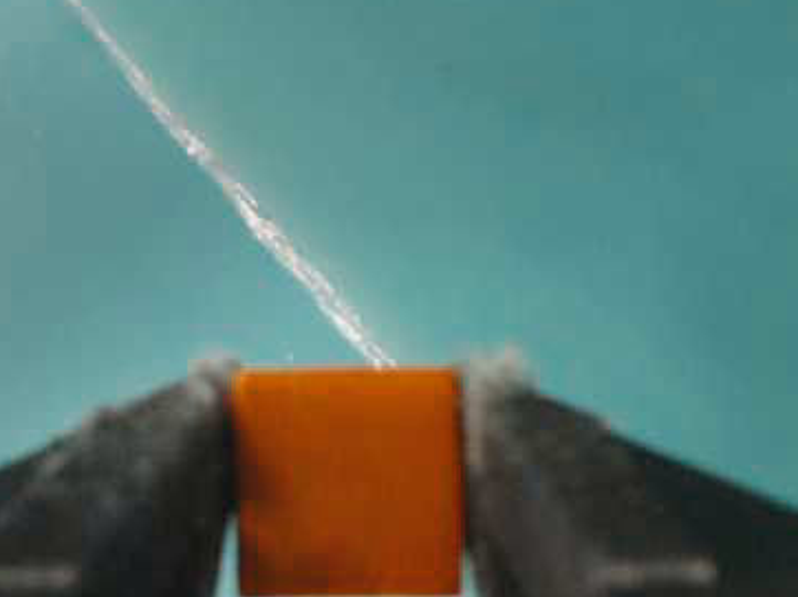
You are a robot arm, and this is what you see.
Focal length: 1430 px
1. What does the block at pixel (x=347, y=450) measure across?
0.9 inches
